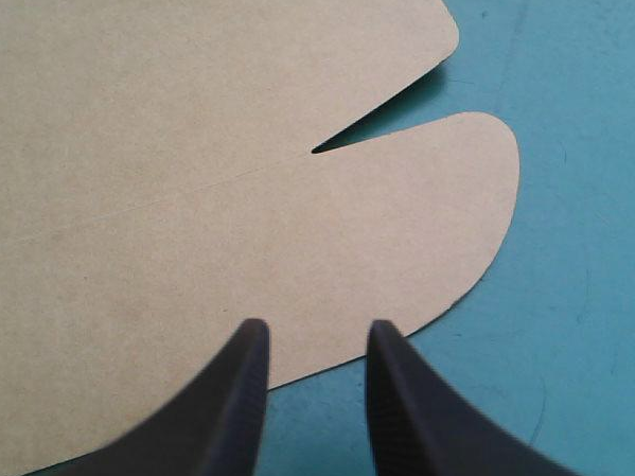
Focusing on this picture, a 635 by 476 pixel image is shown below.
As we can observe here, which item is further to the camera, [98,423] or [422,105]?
[422,105]

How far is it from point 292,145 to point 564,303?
14.6 centimetres

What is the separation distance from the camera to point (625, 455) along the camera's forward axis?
8.12 inches

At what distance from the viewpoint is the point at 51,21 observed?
30.1cm

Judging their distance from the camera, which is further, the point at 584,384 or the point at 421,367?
the point at 584,384

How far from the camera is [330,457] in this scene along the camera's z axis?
206 millimetres

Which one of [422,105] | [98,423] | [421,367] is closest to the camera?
[421,367]

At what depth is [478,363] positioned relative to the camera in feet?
0.72

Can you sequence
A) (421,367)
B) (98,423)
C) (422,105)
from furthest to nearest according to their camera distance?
(422,105)
(98,423)
(421,367)

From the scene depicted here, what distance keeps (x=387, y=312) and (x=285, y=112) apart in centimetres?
11.8

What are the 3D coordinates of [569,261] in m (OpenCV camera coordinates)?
(0.114, 0.010, 0.240)

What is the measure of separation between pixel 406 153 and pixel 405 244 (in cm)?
5.0

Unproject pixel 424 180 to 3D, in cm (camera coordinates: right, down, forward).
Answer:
(5.2, -2.8, 25.6)

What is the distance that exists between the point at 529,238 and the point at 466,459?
19.3 cm

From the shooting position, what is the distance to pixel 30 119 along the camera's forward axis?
0.27 metres

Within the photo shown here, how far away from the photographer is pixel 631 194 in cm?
25.4

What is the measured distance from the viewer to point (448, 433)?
7.7 centimetres

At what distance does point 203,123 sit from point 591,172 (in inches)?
7.70

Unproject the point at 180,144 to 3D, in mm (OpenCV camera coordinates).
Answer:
(-70, -48, 265)

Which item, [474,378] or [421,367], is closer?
[421,367]

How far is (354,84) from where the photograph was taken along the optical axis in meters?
0.28

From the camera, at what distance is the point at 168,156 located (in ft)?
0.86

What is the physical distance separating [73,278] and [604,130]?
0.27 meters
